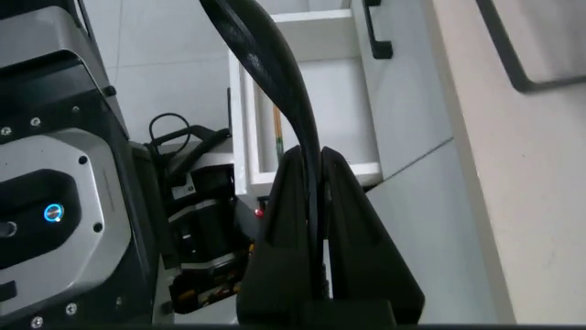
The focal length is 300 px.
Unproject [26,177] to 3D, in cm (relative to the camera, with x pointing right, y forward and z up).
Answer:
(-21.6, 24.5, -0.8)

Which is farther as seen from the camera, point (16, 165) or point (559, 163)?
point (16, 165)

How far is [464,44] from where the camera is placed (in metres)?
0.23

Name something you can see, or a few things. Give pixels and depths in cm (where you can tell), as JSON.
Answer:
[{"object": "thin stick", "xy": [277, 128], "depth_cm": 64.8}, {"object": "black cable", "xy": [171, 115]}]

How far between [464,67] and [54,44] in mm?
339

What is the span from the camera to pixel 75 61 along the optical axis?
10.63 inches

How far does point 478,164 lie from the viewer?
20.3cm

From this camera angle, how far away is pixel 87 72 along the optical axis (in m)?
0.27

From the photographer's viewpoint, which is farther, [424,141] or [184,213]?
[184,213]

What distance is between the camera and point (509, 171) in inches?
7.93

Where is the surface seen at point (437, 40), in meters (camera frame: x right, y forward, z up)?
(0.116, 0.231, 0.099)

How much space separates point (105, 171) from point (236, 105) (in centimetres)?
24.6

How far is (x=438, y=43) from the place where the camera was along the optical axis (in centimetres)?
23.1

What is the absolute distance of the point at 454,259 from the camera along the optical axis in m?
0.26

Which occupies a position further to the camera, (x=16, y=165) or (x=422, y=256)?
(x=422, y=256)

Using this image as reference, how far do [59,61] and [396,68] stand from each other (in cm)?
34.6

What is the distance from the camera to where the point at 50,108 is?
0.881ft

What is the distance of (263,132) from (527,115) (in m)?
0.48
